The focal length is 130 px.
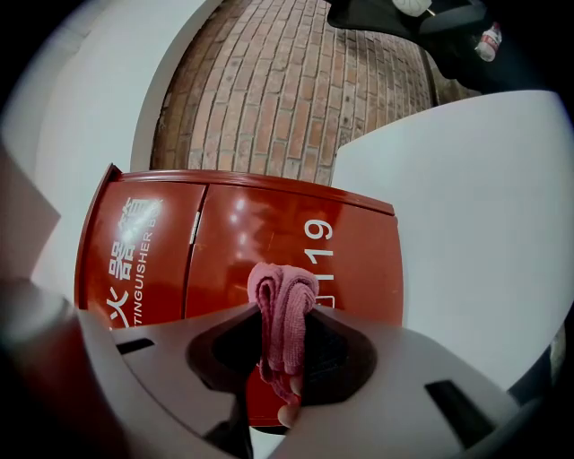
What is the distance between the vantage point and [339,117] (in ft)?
1.354

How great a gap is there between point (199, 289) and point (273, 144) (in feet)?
1.574

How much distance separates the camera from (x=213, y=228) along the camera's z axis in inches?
5.43

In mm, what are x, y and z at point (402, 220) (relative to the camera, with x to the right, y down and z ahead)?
(213, -26, 201)

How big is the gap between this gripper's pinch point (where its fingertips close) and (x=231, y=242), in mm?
73

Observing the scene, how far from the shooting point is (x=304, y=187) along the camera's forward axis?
172 millimetres

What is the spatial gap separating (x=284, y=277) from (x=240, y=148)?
1.595ft

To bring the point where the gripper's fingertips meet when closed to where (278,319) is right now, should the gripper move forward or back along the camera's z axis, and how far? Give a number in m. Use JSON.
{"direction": "back", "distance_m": 0.030}

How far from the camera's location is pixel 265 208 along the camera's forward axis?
0.154 m

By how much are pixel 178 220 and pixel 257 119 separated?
0.465 m

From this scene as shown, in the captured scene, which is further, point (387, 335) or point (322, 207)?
point (322, 207)

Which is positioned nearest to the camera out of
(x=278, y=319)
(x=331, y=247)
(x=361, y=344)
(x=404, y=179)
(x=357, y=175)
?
(x=361, y=344)

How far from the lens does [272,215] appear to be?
15.3 cm

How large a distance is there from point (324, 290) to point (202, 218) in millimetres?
158

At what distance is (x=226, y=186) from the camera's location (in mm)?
153

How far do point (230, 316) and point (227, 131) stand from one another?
54.5cm

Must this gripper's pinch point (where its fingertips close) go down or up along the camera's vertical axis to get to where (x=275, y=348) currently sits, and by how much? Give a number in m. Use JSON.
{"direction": "down", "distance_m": 0.020}

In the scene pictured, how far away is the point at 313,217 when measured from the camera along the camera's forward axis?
0.162m

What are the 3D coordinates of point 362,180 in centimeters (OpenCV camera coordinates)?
(20.4, -14.2, 31.5)

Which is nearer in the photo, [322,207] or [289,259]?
[289,259]

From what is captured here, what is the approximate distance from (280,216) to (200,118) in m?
0.536

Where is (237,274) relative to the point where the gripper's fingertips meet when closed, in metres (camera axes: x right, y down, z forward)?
(-0.042, -0.012, 0.024)

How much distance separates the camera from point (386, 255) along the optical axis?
0.170m

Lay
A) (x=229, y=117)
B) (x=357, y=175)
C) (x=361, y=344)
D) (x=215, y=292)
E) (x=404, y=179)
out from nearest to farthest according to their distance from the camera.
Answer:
(x=361, y=344), (x=215, y=292), (x=404, y=179), (x=357, y=175), (x=229, y=117)

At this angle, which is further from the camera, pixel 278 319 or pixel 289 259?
pixel 289 259

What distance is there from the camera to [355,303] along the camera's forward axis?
5.60 inches

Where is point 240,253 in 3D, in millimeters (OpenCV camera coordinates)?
(-46, 20, 136)
